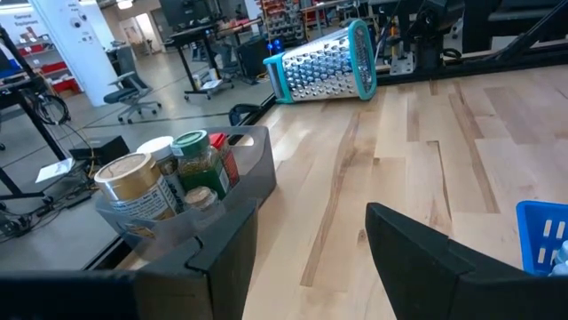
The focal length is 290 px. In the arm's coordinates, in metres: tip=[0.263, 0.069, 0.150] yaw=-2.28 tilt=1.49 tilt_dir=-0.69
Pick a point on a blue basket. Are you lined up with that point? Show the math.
Blue basket: pixel (546, 236)
Spot straight below the gripper: below the picture
Error right in the picture ≈ 0.162 m
Error up in the picture ≈ 0.077 m
Picture right, in the arm's axes = (cos(yaw), sin(yaw)) = (cos(-2.28), sin(-2.28)) = (-0.651, -0.759)
Picture up, in the arm's axes = (-sin(yaw), cos(yaw)) = (0.759, -0.651)
Move = error right * picture right + error up * picture up = 0.162 * (-0.651, -0.759) + 0.077 * (0.759, -0.651) = (-0.047, -0.173) m
New position = tip + move = (0.263, 0.069) + (-0.047, -0.173) = (0.216, -0.104) m
Distance to move = sqrt((-0.047)^2 + (-0.173)^2) = 0.179 m
Lined up (within 0.02 m)? 0.179 >= 0.02, so no
